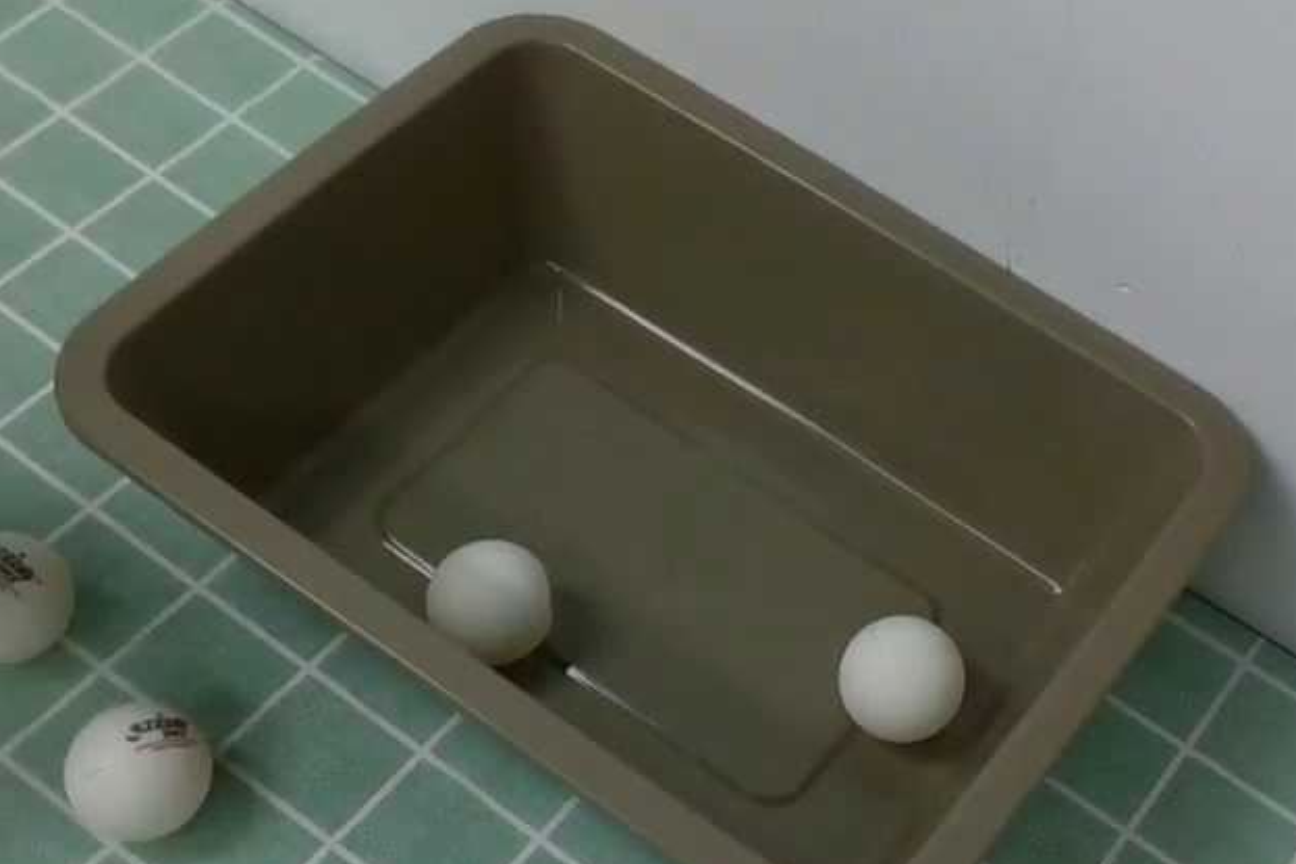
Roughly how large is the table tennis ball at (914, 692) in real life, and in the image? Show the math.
Physical size ≈ 4.0 cm
Edges: (856, 634), (946, 724)
Size in pixels = √((946 − 856)² + (724 − 634)²) = 127 px
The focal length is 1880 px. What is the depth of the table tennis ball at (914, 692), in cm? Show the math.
Depth = focal length × physical size ÷ size in pixels = 1880 × 4.0 ÷ 127 = 59.2 cm
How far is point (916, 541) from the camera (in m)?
0.653
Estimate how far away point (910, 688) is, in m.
0.583
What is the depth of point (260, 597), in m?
0.614
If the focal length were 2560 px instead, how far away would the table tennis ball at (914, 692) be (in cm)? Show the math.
Depth = focal length × physical size ÷ size in pixels = 2560 × 4.0 ÷ 127 = 80.6 cm
